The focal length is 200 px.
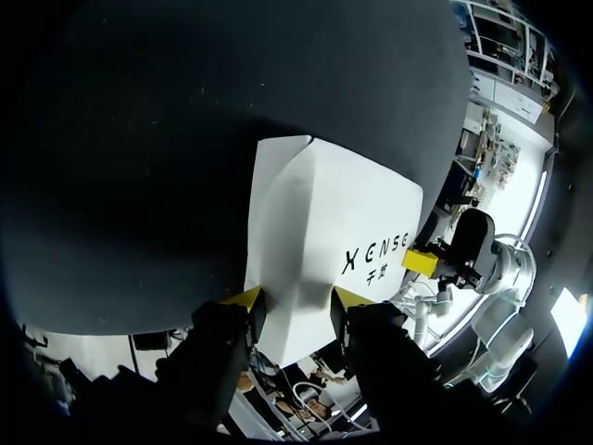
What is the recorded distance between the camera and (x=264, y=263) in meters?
0.11

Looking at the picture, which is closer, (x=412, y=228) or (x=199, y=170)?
(x=199, y=170)

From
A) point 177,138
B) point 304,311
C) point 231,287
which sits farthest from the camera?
point 231,287

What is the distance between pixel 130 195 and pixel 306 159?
0.326ft

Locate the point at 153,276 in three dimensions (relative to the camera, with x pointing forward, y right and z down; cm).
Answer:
(11.1, -10.7, 4.4)

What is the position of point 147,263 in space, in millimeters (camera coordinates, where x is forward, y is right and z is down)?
(104, -105, 32)

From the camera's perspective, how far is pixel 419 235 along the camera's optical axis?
39.84 inches

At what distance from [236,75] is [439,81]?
34.9 centimetres

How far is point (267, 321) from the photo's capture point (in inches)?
4.44

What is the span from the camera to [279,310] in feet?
0.35

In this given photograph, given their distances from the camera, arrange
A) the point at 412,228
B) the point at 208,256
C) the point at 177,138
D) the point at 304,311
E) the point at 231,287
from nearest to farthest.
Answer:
the point at 177,138
the point at 304,311
the point at 208,256
the point at 231,287
the point at 412,228

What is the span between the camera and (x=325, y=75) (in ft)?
0.37

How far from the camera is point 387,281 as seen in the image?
20.7 cm

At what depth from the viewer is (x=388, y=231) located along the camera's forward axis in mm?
164

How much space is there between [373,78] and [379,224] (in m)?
0.14

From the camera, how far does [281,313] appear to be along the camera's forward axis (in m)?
0.10

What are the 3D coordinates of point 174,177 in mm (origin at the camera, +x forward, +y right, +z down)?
(94, -70, -23)

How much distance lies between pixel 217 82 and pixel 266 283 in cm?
11.7

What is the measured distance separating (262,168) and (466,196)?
13.397ft

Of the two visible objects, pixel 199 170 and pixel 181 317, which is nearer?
pixel 199 170

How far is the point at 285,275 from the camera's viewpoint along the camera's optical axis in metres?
0.10
